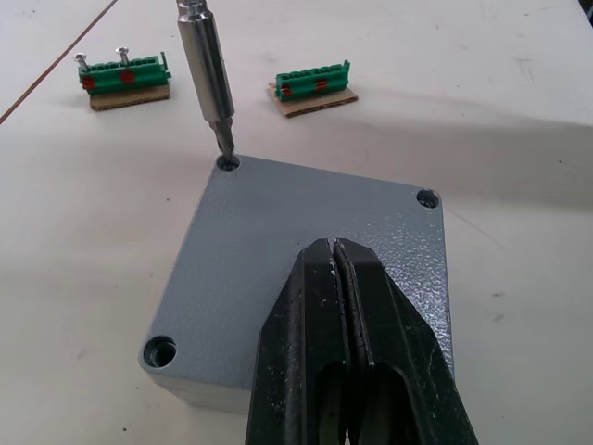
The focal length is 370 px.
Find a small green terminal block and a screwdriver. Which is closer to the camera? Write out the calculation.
Small green terminal block: at (326, 79), depth ≈ 22.5 cm
Screwdriver: at (196, 23), depth ≈ 8.9 cm
Compare the depths: 8.9 < 22.5
Closer: screwdriver
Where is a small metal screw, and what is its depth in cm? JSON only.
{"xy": [122, 51], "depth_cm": 19.6}
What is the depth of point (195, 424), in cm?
12.4
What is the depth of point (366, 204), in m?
0.12
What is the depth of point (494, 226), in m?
0.19
